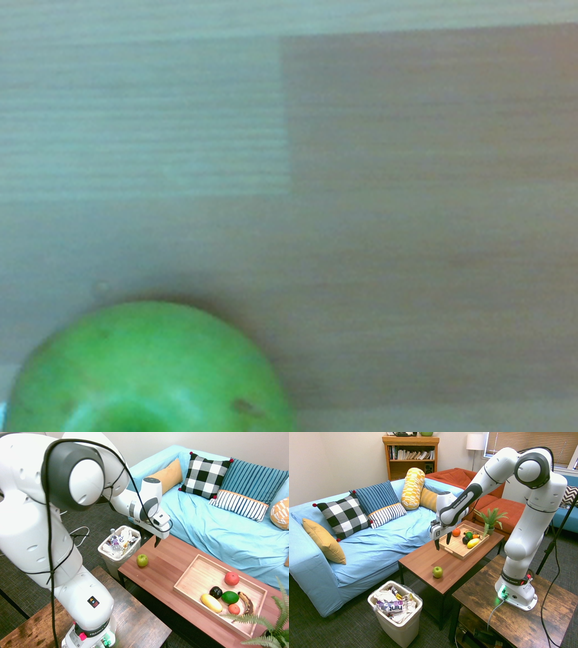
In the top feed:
[request] i need the depth for point column 365, row 21
A) 0.366 m
B) 0.599 m
[reply] A
[request] Camera-wise, point column 230, row 225 or point column 239, row 417, which is closer?
A) point column 230, row 225
B) point column 239, row 417
[reply] B
[request] Work out how far point column 25, row 58 is from the camera's viewpoint.
A) 0.095 m
B) 0.361 m
C) 0.185 m
[reply] B
[request] Say the depth of point column 253, row 28.
A) 0.171 m
B) 0.365 m
[reply] B
[request] I'd like the distance from the camera to point column 5, row 192.
A) 1.285 m
B) 0.361 m
C) 0.681 m
[reply] B
